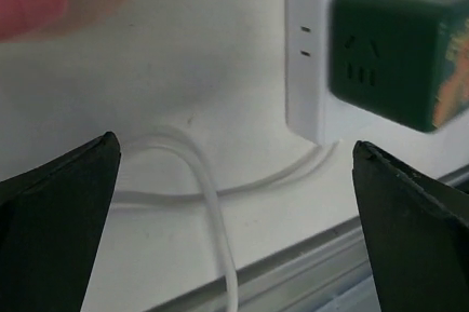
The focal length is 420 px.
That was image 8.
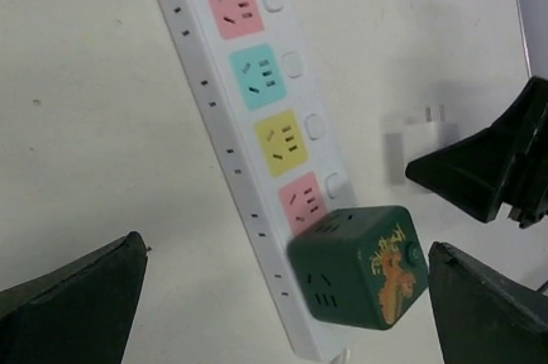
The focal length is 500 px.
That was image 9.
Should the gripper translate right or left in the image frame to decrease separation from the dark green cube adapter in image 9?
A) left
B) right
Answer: B
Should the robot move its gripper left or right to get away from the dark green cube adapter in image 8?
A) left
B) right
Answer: A
